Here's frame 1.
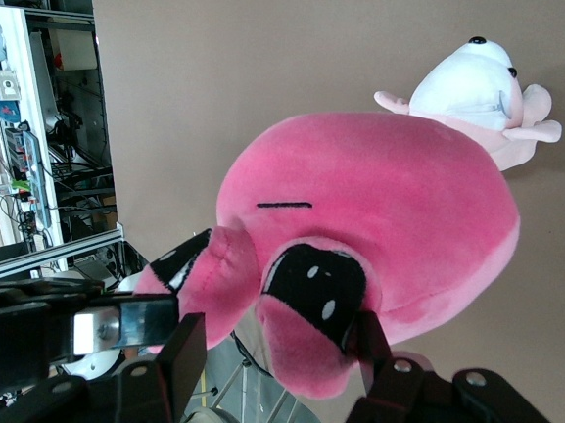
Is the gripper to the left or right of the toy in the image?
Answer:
Left
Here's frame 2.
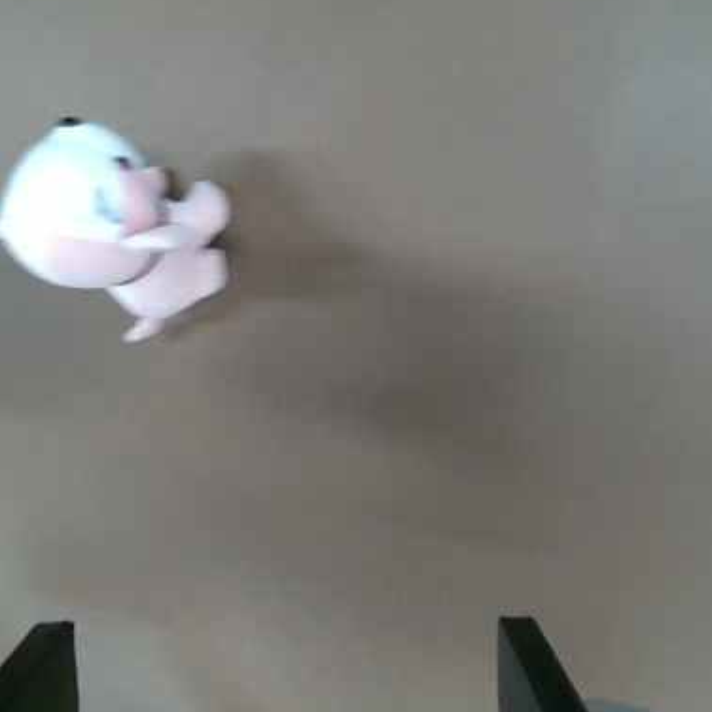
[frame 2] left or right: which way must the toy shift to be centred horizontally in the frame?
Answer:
Right
